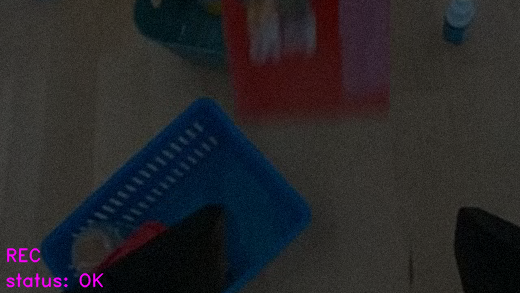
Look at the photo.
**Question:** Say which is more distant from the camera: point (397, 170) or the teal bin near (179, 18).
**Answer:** The teal bin near (179, 18) is further away.

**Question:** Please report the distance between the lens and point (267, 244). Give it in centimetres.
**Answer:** The camera is 37.6 centimeters from point (267, 244).

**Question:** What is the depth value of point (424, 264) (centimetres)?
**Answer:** 34.6 centimeters, roughly.

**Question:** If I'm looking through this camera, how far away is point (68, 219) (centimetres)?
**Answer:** The camera is 35.7 centimeters from point (68, 219).

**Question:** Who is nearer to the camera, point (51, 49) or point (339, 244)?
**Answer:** Point (339, 244) sits closer.

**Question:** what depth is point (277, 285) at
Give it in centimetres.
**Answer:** About 36.8 centimeters.

